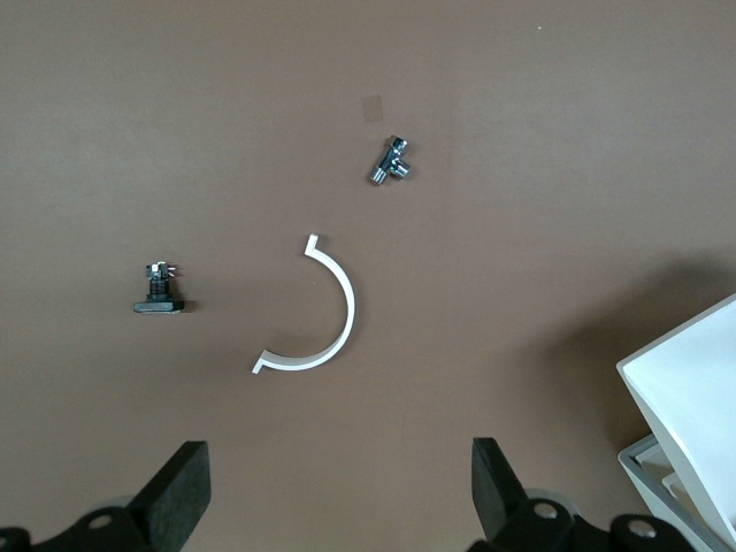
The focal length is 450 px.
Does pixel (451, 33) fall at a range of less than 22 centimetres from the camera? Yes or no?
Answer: no
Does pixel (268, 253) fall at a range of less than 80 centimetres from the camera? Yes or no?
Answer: yes
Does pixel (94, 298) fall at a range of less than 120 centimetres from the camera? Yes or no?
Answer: yes
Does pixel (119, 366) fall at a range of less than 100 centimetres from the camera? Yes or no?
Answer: yes
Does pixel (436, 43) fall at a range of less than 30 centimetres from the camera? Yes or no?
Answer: no
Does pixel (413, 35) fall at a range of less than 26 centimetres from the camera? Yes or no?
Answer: no
